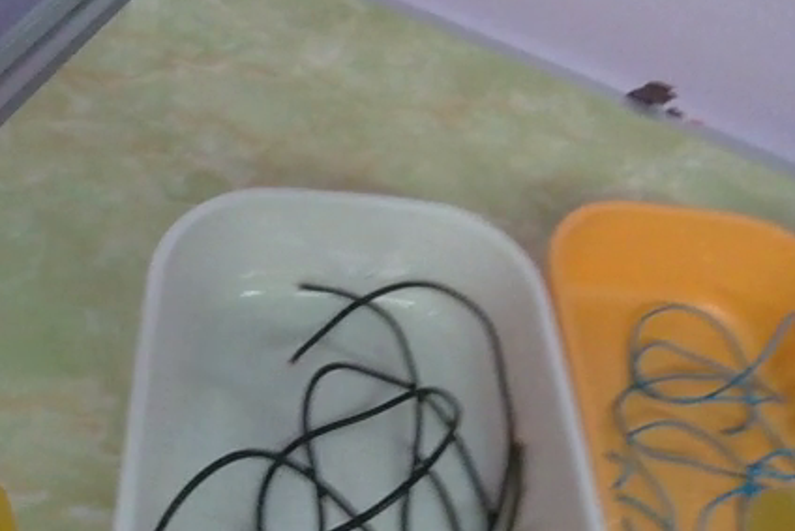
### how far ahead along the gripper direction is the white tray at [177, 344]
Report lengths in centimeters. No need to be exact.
The gripper's remaining advance to be level with the white tray at [177, 344] is 17 cm.

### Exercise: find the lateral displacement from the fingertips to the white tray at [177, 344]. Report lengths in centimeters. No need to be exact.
The horizontal offset in the image from the tool tip to the white tray at [177, 344] is 8 cm to the left.

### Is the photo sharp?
No, the image is somewhat blurry and low in quality.

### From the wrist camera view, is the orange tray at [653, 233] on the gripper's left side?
no

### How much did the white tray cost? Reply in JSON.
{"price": null, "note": "can't tell from the photo"}

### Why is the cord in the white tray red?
It's black, not red.

